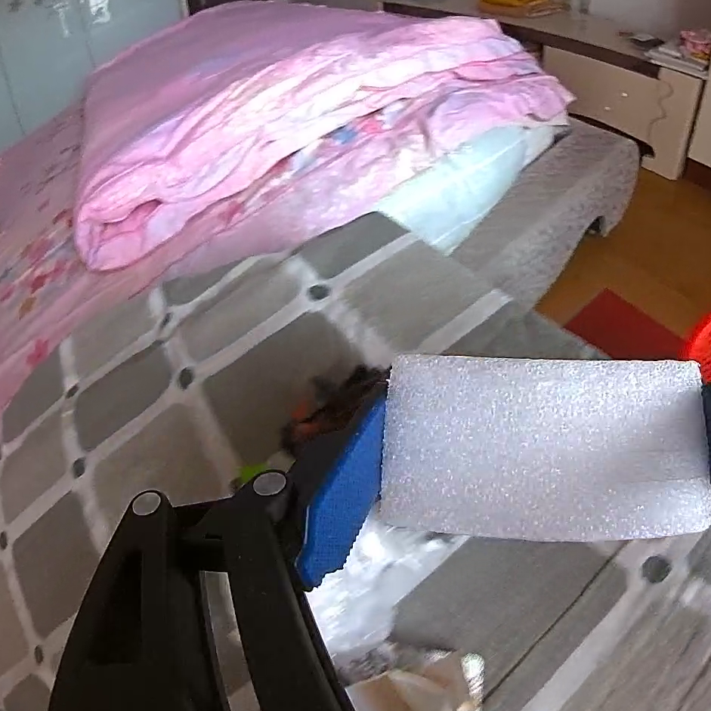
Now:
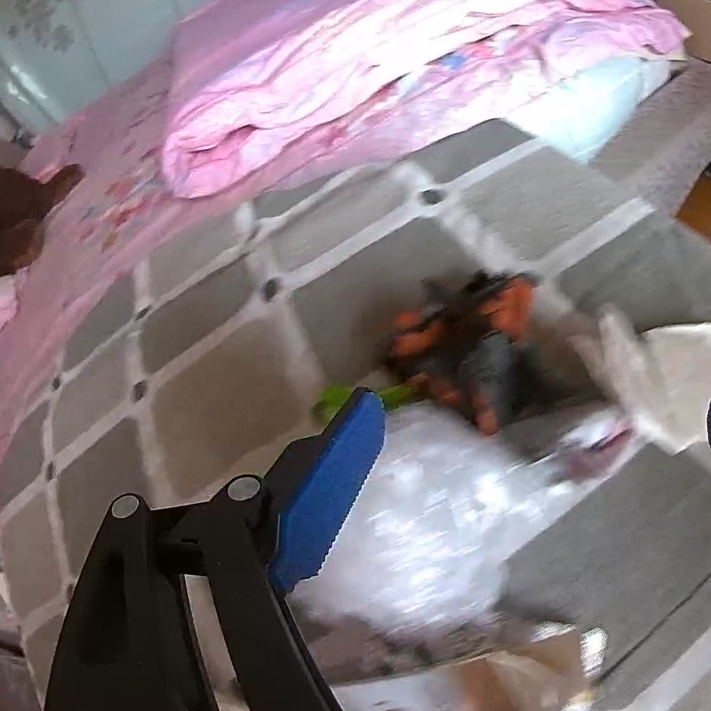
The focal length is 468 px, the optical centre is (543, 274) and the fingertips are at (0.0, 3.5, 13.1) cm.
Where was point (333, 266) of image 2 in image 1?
[237, 357]
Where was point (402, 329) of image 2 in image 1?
[296, 419]
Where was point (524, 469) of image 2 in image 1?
[402, 529]
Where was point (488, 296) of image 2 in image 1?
[367, 388]
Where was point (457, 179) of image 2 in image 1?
[340, 275]
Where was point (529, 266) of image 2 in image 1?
[401, 357]
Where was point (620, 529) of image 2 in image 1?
[488, 575]
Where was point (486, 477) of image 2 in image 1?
[370, 536]
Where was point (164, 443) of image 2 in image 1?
[106, 517]
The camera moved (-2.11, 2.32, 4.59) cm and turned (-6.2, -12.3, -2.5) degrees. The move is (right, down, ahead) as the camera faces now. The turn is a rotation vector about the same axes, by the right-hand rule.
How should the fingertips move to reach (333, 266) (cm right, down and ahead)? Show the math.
In image 1: (237, 357)
Lens distortion: too large to triangulate
Depth by eye ≈ 27.7 cm
Right of the camera ≈ -13.4 cm
Down from the camera ≈ -0.5 cm
From the fingertips = (right, down, depth) - fingertips = (-13.4, -0.5, 27.7) - (0.0, 3.5, 13.1) = (-13.4, -4.0, 14.6) cm
Between the fingers? no
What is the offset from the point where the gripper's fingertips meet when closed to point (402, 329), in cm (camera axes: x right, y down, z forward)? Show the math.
In image 1: (296, 419)
Lens distortion: too large to triangulate
Depth by eye ≈ 20.2 cm
Right of the camera ≈ -6.3 cm
Down from the camera ≈ 2.4 cm
From the fingertips = (right, down, depth) - fingertips = (-6.3, 2.4, 20.2) - (0.0, 3.5, 13.1) = (-6.3, -1.1, 7.1) cm
Between the fingers? no
